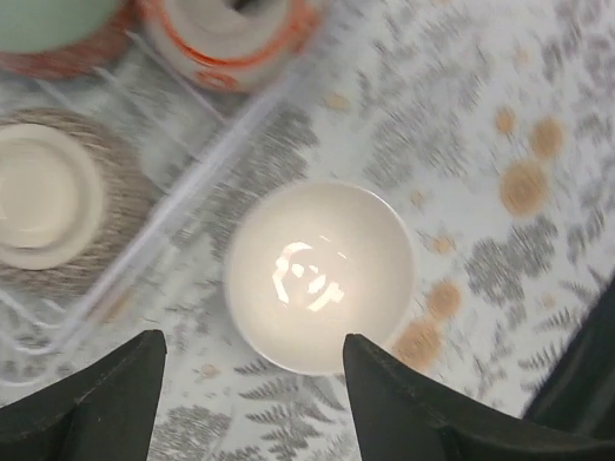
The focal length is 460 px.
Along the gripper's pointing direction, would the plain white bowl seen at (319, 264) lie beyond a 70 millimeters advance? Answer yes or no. yes
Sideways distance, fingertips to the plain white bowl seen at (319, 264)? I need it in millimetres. right 46
